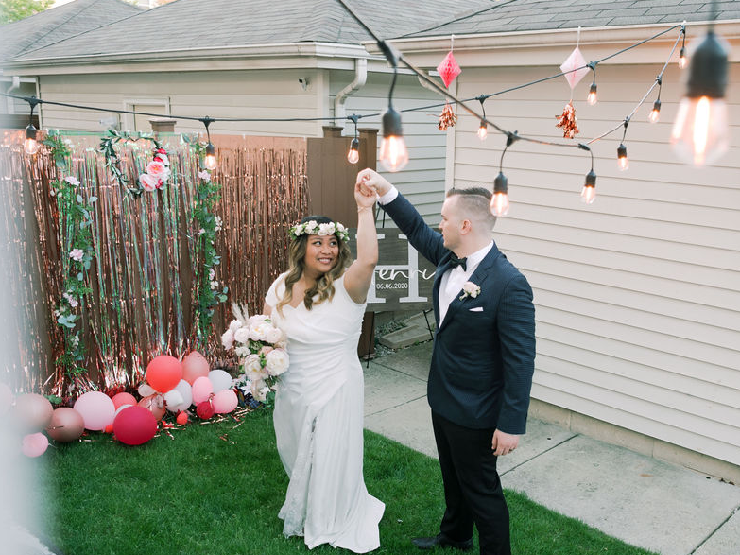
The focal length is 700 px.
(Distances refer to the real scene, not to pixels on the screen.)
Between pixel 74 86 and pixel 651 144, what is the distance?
1032 cm

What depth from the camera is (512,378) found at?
130 inches

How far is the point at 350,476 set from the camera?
408 centimetres

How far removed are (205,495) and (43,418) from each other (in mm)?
1423

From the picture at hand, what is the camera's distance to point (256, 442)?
217 inches

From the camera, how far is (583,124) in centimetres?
562

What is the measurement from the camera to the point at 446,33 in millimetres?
6276

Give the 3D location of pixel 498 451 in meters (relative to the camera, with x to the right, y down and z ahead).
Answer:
(0.62, 0.84, 3.36)

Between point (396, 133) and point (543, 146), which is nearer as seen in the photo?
point (396, 133)

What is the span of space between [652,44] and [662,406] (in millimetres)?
2672

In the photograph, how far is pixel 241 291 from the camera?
22.5ft

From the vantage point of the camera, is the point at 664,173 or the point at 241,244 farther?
the point at 241,244

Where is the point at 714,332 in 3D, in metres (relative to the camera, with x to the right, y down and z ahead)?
(2.48, 0.40, 5.03)

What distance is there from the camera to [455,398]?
354 cm

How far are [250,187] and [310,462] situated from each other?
3.39 metres

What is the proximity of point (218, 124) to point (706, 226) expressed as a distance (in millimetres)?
6676

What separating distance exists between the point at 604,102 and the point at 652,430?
2.59 metres

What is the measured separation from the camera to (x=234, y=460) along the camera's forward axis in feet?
17.0

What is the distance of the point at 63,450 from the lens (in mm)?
5266

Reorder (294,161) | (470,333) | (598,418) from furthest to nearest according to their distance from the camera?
(294,161) > (598,418) > (470,333)

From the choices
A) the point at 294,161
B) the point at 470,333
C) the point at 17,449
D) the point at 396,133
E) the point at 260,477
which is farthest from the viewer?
the point at 294,161

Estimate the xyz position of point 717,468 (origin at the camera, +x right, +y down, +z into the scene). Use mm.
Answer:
(2569, 1411, 5135)

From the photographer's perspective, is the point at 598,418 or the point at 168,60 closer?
the point at 598,418
